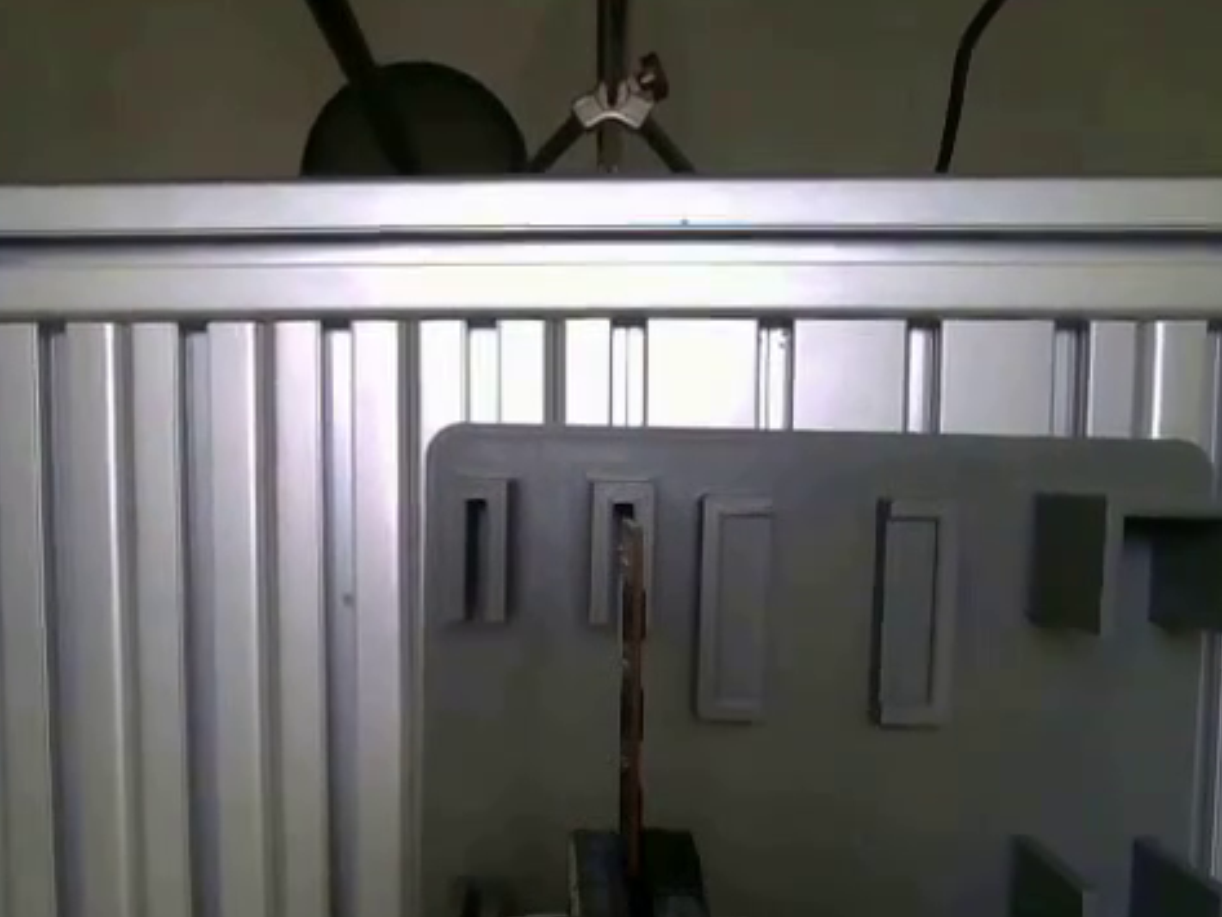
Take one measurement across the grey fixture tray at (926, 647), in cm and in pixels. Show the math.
Real size ≈ 20.6 cm
Edge pixels: (424, 684), (1196, 705)
Size in pixels = √((1196 - 424)² + (705 - 684)²) = 772 px
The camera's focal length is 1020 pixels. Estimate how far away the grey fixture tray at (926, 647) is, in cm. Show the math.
Distance from the camera = focal length × real size / size in pixels = 1020 × 20.6 / 772 = 27.2 cm
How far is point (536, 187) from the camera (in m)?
0.273
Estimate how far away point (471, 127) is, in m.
1.044
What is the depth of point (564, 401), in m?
0.277
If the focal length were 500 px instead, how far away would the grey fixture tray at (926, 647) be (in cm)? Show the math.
Distance from the camera = focal length × real size / size in pixels = 500 × 20.6 / 772 = 13.3 cm
